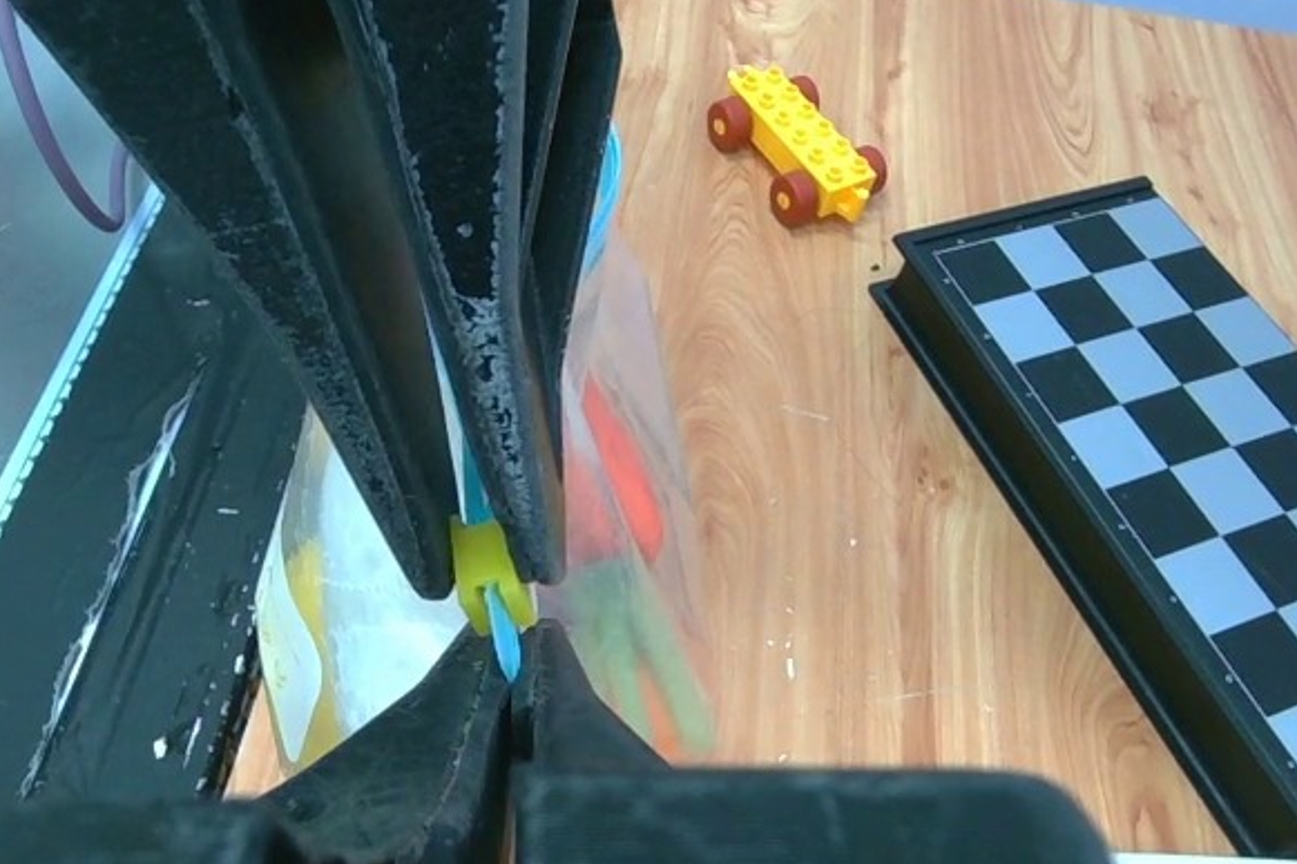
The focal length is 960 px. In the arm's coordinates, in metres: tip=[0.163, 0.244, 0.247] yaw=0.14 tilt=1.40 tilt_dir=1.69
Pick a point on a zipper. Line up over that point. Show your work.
Zipper: at (510, 641)
Where the gripper would land: (519, 635)
Gap right in the image ≈ -0.002 m
Gap up in the image ≈ -0.010 m
Image right, in the arm's axes = (cos(yaw), sin(yaw)) = (cos(0.14), sin(0.14)) = (0.990, 0.140)
Image up, in the arm's axes = (-sin(yaw), cos(yaw)) = (-0.140, 0.990)
Move = gap right · image right + gap up · image up = -0.002 · (0.990, 0.140) + (-0.010) · (-0.140, 0.990) = (-0.001, -0.010) m
New position = tip + move = (0.163, 0.244) + (-0.001, -0.010) = (0.162, 0.234) m
Length of the move = √((-0.001)² + (-0.010)²) = 0.010 m
Lined up before moving (within 0.02 m)? 0.010 < 0.02, so yes
